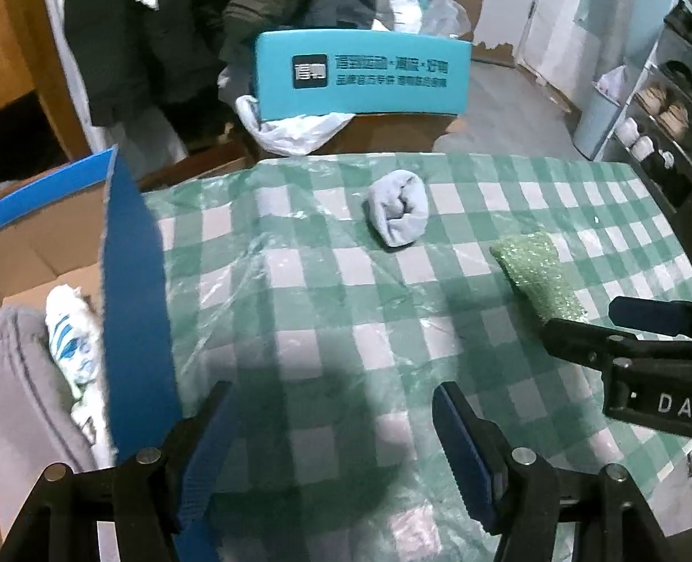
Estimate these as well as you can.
Between the spot at (373, 56) and the spot at (395, 497), the greater distance from the camera belongs to the spot at (373, 56).
The spot at (248, 496) and the spot at (137, 110) differ in depth, and the closer of them is the spot at (248, 496).
Between the spot at (316, 93) and the spot at (627, 286), the lens is nearest to the spot at (627, 286).
From the viewpoint of this photo, the spot at (233, 243) is 27.9 cm away.
